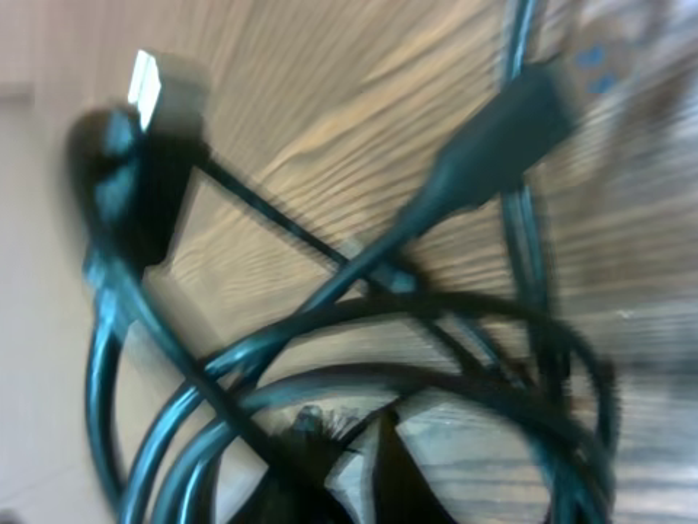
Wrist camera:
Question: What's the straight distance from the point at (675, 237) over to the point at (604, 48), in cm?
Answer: 5.6 centimeters

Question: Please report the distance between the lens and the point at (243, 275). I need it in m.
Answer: 0.359 meters

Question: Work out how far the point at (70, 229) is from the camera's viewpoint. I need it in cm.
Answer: 83.3 centimeters

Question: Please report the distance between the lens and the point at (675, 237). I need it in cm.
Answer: 12.9 centimeters

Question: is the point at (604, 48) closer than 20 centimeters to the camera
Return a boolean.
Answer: true

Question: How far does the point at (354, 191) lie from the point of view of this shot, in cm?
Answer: 22.9 centimeters

